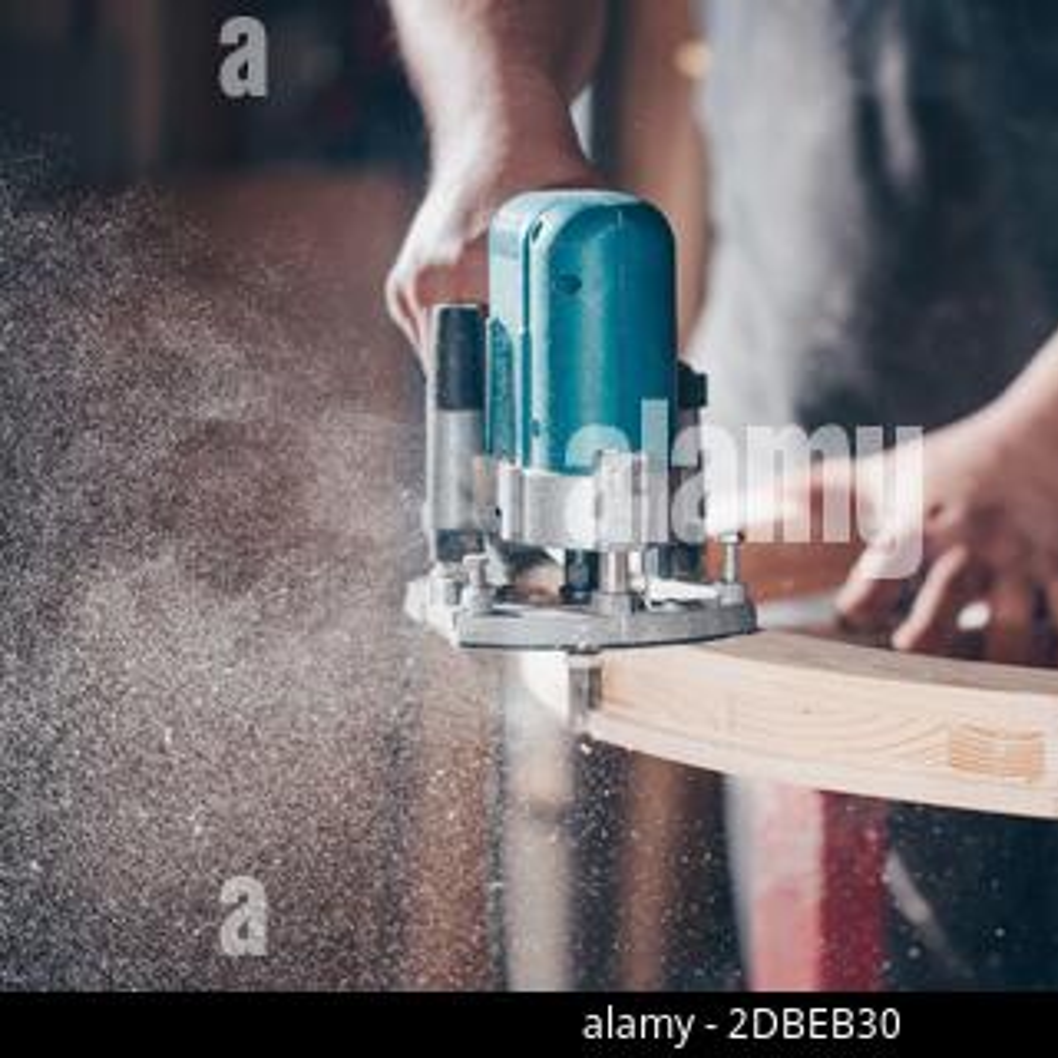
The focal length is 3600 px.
(1) Bigger in real life: the metal router base or the blue plunge router? Return JSON.
Solution: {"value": "blue plunge router"}
